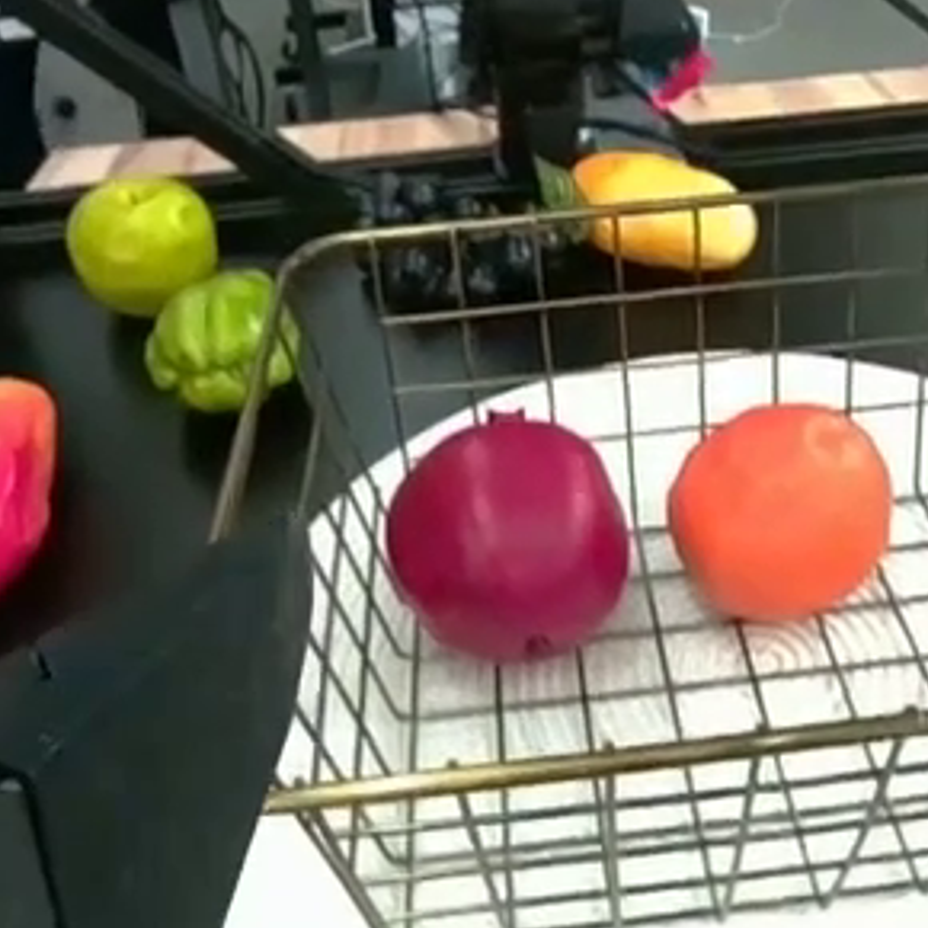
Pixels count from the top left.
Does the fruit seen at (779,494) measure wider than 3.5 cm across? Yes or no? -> yes
